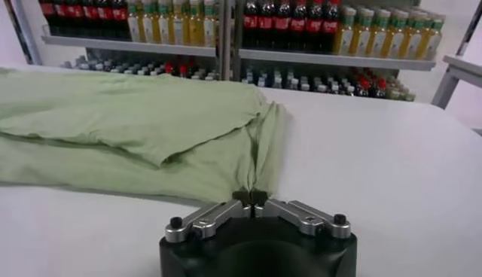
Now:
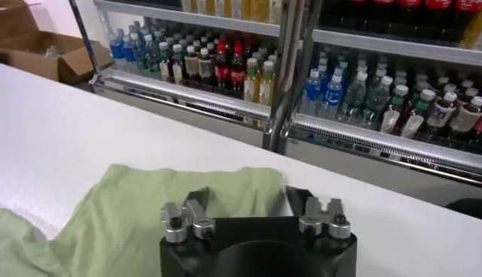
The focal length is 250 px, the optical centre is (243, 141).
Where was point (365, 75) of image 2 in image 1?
[280, 79]
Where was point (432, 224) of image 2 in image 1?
[308, 97]
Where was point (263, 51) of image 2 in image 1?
[202, 71]
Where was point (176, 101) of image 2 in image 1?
hidden
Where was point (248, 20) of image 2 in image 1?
[188, 46]
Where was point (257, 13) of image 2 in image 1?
[196, 40]
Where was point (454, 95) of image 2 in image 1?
[337, 86]
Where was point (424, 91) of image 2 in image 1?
[319, 86]
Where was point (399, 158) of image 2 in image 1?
hidden
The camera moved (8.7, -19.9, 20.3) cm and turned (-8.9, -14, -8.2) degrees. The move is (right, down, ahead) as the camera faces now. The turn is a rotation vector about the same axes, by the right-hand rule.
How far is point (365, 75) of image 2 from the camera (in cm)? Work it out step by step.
Match in image 1: (280, 79)
Lens distortion: small
Without the rotation = (280, 79) rotated by (8.9, 14, 8.2) degrees = (363, 41)
Disparity in y = 41 − 75 = -34 px
Pixels from centre = 41 − 141 = -100 px
Depth = (focal length × move down − pixels from centre × move ahead) / disparity = (250 × (-19.9) − (-100) × 20.3) / (-34) = (-4975 − (-2030)) / (-34) = -2945 / (-34) = 86.6 cm
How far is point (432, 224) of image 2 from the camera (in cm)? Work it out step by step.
Match in image 1: (308, 97)
Lens distortion: small
Without the rotation = (308, 97) rotated by (8.9, 14, 8.2) degrees = (393, 64)
Disparity in y = 64 − 224 = -160 px
Pixels from centre = 64 − 141 = -77 px
Depth = (focal length × move down − pixels from centre × move ahead) / disparity = (250 × (-19.9) − (-77) × 20.3) / (-160) = (-4975 − (-1563.1)) / (-160) = -3411.9 / (-160) = 21.3 cm
